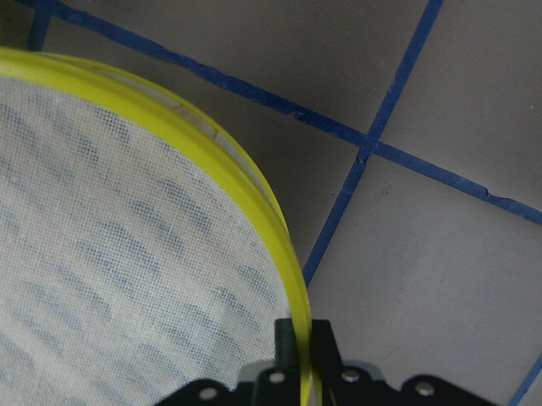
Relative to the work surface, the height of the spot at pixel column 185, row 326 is 13.1 centimetres.
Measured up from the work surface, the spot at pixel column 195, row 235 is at 13.2 centimetres.
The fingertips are 14.5 centimetres off the work surface.
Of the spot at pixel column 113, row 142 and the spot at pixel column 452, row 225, the spot at pixel column 452, row 225 is lower.
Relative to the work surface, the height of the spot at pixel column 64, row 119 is 13.4 centimetres.
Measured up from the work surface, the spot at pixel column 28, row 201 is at 13.2 centimetres.
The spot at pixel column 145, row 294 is 13.0 centimetres above the work surface.
